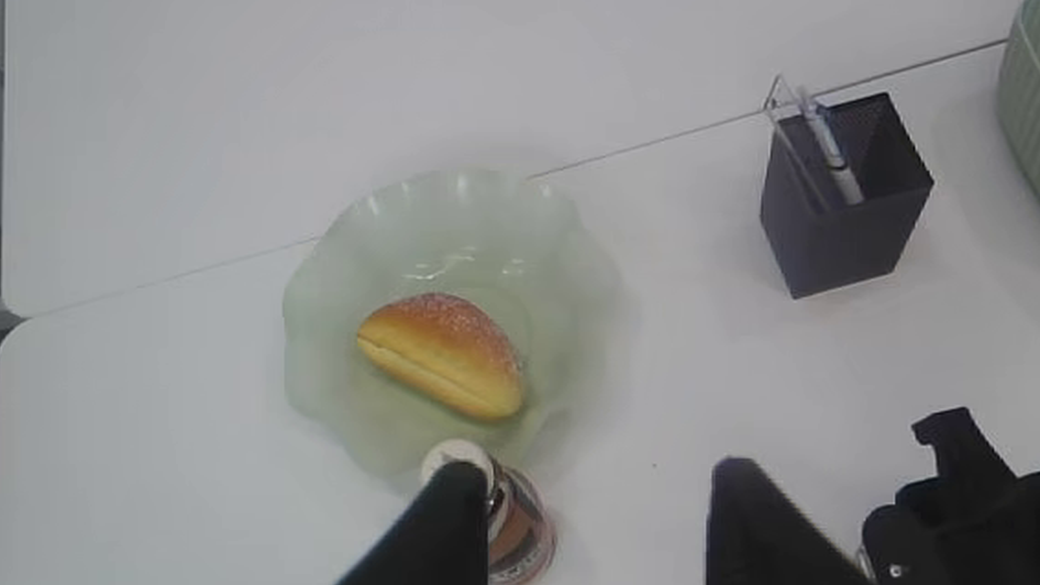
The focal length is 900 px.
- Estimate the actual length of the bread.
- The longest measurement of the bread is around 10.8 cm.
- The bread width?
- Measured across, the bread comes to 6.2 cm.
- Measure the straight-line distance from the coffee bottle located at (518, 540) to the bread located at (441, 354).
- The real-world distance between the coffee bottle and the bread is approximately 13.4 cm.
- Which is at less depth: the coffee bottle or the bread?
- Between the coffee bottle and the bread, the lens is nearest to the coffee bottle.
